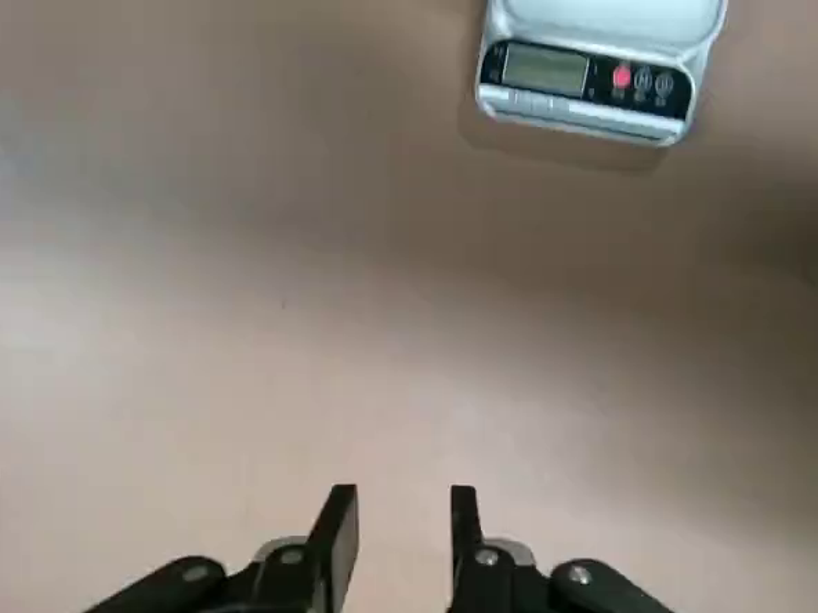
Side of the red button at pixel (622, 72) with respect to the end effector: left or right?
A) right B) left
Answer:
A
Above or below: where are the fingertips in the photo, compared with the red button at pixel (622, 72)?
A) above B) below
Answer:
B
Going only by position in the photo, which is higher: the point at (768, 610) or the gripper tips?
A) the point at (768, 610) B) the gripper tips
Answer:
B
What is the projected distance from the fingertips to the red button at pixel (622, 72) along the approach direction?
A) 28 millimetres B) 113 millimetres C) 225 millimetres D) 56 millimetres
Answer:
C
